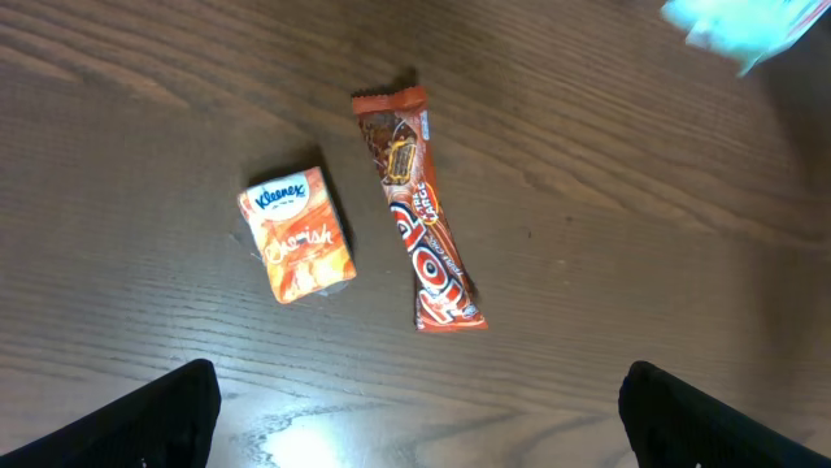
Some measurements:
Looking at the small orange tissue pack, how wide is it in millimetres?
51 millimeters
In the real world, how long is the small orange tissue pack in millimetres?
72 millimeters
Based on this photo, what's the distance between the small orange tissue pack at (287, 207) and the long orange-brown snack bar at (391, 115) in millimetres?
90 millimeters
